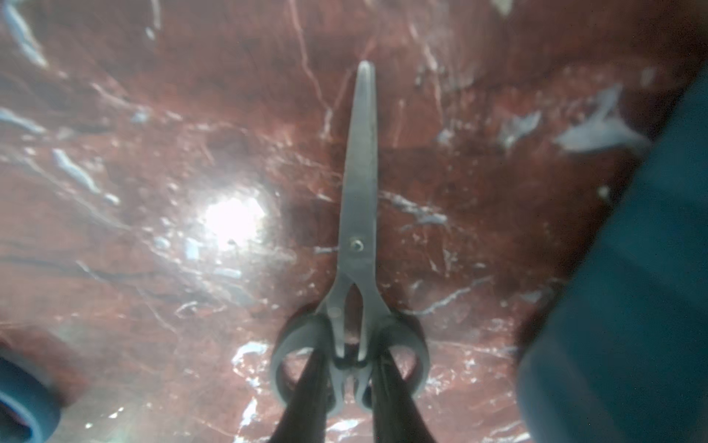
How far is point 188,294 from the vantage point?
0.261 feet

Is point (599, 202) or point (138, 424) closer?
point (599, 202)

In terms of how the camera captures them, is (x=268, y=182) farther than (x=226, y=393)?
No

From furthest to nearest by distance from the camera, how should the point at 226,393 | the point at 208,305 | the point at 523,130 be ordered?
the point at 226,393 > the point at 208,305 > the point at 523,130

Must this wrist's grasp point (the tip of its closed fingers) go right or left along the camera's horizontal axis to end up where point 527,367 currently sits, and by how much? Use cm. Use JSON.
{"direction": "right", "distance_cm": 6.2}

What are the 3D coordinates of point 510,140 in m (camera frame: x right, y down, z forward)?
(0.041, -0.018, 0.062)

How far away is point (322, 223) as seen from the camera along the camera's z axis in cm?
7.0

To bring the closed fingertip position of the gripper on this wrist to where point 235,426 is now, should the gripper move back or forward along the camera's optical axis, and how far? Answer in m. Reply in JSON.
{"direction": "forward", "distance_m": 0.020}

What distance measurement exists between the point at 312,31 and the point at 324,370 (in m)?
0.087

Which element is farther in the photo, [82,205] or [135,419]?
[135,419]

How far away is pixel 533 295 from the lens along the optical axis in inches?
3.36

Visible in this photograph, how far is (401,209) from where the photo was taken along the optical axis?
6.9 centimetres

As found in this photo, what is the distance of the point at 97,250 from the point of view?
71mm

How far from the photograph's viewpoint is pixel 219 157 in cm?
6.1

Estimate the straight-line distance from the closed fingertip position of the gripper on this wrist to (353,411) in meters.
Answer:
0.037

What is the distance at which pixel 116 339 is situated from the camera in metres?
0.088

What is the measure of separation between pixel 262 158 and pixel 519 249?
0.079 metres

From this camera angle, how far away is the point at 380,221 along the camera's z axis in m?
0.070

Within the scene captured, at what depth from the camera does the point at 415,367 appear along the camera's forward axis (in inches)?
3.78

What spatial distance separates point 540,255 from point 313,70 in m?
0.082

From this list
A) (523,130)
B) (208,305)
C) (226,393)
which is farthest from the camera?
(226,393)

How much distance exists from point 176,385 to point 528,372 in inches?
5.22

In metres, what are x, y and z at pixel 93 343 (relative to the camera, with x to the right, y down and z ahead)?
(-0.090, 0.042, 0.088)

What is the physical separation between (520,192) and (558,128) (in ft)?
0.053

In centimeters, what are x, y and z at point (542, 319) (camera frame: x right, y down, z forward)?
(7.2, 3.5, 9.1)

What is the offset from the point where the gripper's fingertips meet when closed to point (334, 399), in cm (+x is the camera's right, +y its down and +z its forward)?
(-0.6, 1.5, 0.1)

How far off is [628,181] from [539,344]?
0.053 m
